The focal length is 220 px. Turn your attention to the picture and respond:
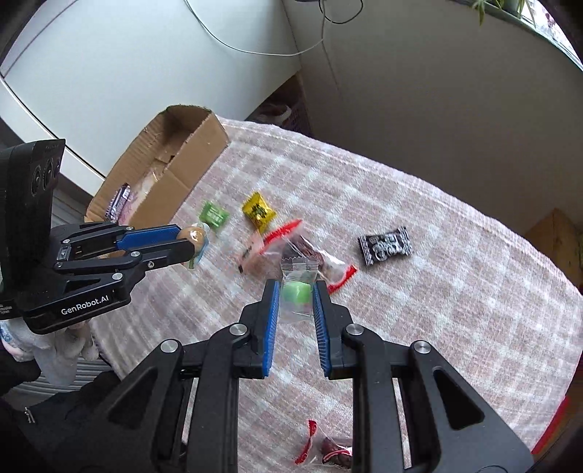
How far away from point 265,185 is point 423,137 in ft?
1.82

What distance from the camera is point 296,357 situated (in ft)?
0.60

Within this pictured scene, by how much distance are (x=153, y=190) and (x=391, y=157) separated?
74.0 centimetres

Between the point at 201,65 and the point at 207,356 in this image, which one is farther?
the point at 201,65

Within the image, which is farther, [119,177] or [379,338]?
[119,177]

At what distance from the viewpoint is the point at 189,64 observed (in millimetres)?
331

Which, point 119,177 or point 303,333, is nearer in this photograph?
point 303,333

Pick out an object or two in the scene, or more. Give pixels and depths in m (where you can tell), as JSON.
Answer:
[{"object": "clear-wrapped green candy", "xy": [296, 291]}, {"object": "pink packet", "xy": [251, 254], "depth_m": 0.214}]

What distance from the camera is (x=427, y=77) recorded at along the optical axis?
1.235 ft

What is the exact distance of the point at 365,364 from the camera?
0.194ft

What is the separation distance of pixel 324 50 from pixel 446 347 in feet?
2.29

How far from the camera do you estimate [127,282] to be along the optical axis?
0.336 feet

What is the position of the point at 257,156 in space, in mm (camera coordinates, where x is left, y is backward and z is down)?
(47, -287, -99)

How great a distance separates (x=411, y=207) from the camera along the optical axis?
0.689ft

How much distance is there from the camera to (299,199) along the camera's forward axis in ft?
0.81

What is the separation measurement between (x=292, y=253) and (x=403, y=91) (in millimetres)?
555

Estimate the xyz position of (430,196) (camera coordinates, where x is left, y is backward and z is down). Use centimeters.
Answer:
(-14.9, -20.8, -3.7)

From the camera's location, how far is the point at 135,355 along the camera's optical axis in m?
0.21
